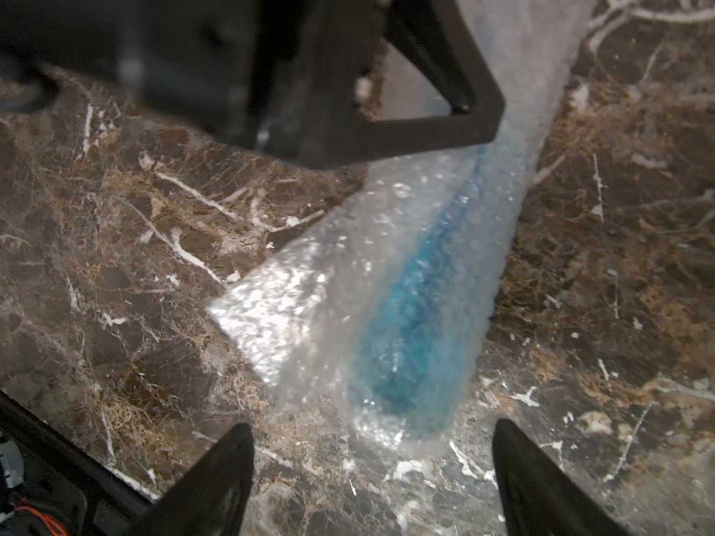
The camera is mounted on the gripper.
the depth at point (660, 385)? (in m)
0.145 m.
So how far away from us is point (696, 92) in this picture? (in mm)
142 mm.
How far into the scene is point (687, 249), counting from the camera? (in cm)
14.3 cm.
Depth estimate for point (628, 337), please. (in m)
0.150 m.
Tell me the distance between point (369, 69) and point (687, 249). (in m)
0.181 m.
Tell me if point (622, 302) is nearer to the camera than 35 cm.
Yes.
